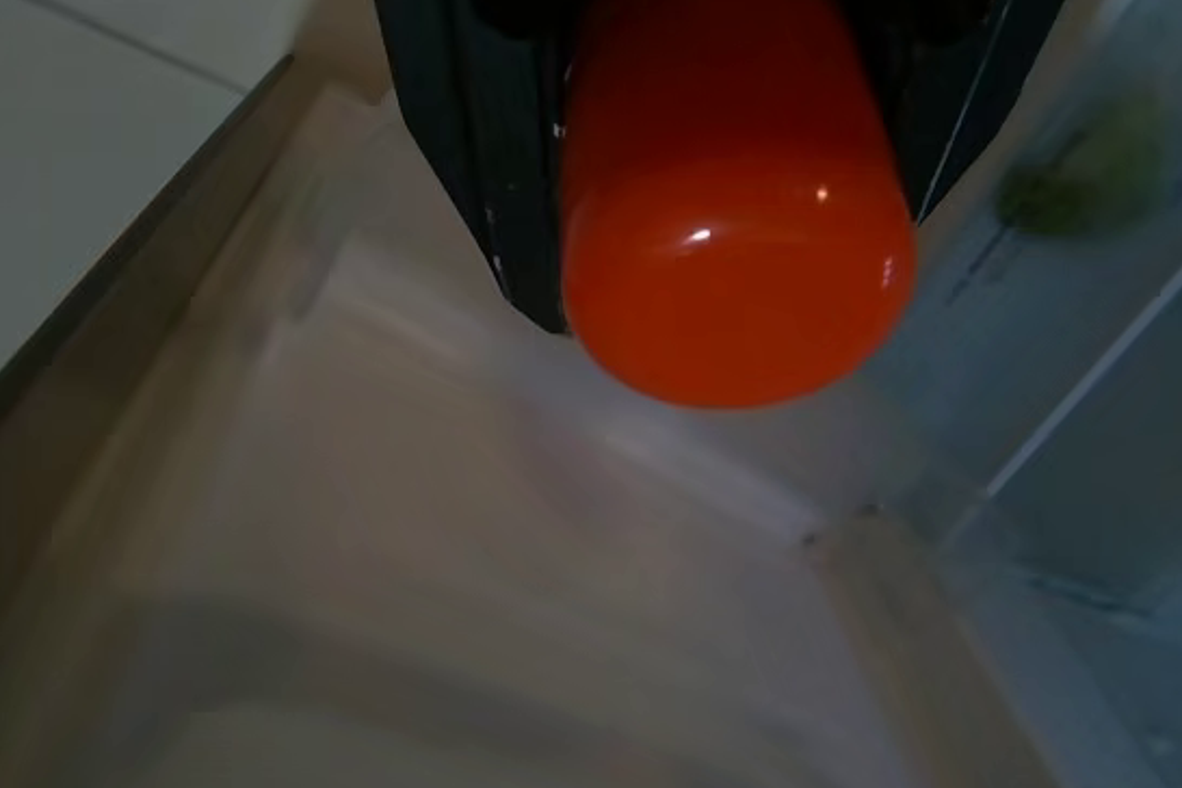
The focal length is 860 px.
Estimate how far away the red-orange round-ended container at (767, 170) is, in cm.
6.5
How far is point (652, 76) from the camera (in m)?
0.06
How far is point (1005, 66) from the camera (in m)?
0.07
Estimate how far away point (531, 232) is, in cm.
7.9
